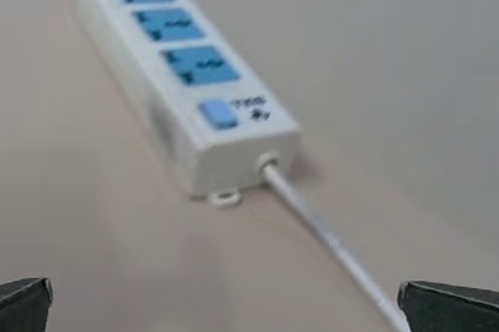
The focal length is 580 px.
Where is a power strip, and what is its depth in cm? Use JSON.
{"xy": [209, 111], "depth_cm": 25.7}
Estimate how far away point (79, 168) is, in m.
0.263
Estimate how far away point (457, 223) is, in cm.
27.9
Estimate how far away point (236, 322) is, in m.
0.221
